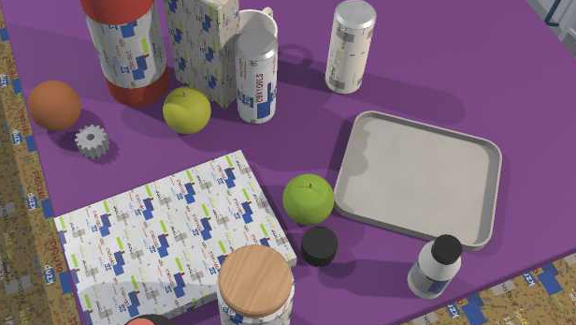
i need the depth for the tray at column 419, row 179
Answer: approx. 796 millimeters
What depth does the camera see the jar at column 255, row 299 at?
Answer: approx. 550 millimeters
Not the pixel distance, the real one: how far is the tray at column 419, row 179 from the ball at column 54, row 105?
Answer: approx. 482 millimeters
